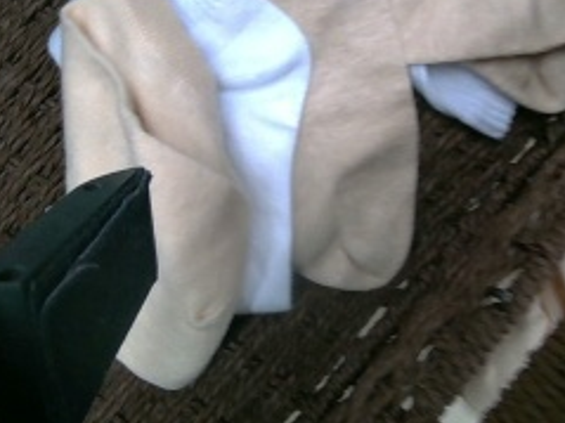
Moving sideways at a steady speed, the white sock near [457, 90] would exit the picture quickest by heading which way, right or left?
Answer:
right
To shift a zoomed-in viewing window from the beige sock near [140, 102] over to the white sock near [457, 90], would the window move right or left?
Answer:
right
